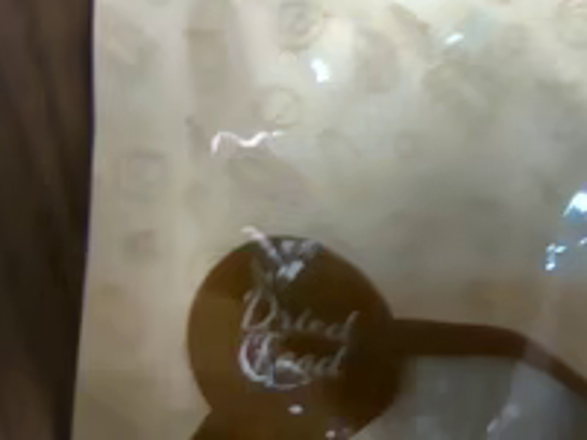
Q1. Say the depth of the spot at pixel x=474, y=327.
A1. 0.102 meters

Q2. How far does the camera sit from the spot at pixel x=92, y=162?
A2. 0.109 meters

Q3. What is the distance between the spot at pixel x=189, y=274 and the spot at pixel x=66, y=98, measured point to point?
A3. 0.022 meters

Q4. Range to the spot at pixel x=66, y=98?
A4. 0.107 meters

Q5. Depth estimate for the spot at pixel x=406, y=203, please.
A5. 0.100 meters

